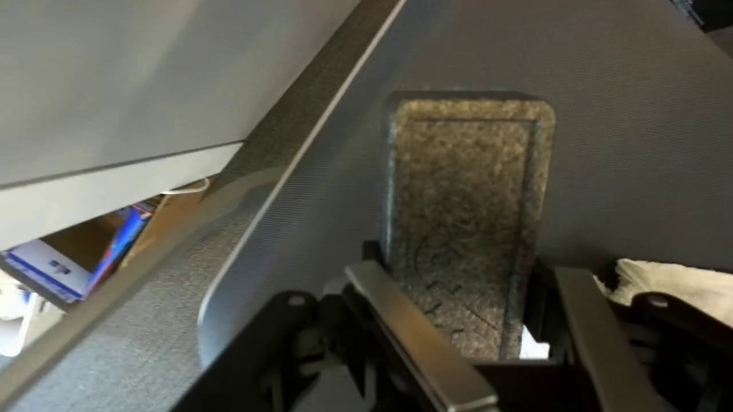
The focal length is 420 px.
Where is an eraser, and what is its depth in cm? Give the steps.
Pixel: (467, 189)
Edge pixels: (386, 217), (535, 230)
Size in pixels = √((535 - 386)² + (230 - 217)²) = 150 px
True size ≈ 4.8 cm
Distance = focal length × true size / size in pixels = 420 × 4.8 / 150 = 13.4 cm
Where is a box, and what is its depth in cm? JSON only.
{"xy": [69, 262], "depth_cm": 97.3}
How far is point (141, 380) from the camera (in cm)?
132.1
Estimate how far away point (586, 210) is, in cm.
30.4
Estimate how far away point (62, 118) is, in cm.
41.8
